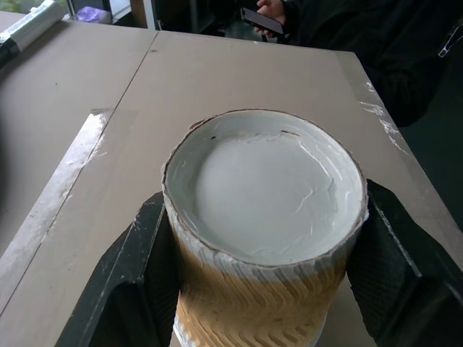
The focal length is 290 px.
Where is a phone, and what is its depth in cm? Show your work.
Position in the image: (262, 19)
Opposite edges: (241, 13), (282, 30)
Apparent size = sqrt((282 - 241)**2 + (30 - 13)**2) = 44 px
Actual size ~ 14.1 cm
Distance = focal length * actual size / apparent size = 290 * 14.1 / 44 = 92.9 cm
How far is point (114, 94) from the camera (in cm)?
39.6
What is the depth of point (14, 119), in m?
0.333
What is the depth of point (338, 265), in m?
0.068
